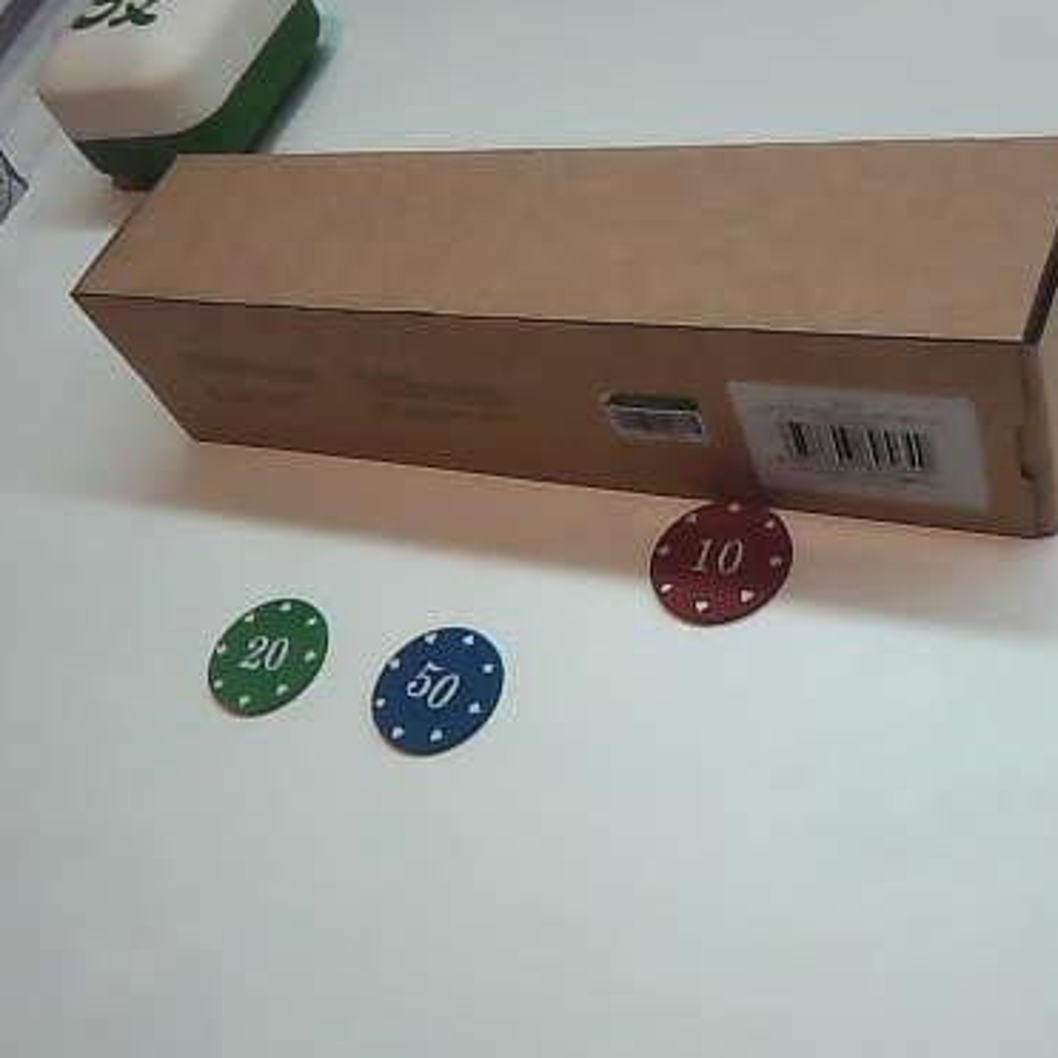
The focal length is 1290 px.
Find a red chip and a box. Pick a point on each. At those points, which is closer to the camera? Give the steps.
Red chip: pixel (722, 551), depth ≈ 34.7 cm
Box: pixel (851, 329), depth ≈ 28.7 cm
Depths: 28.7 < 34.7
Answer: box
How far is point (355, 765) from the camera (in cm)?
35.1
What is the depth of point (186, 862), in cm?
35.2
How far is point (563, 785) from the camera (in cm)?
32.6
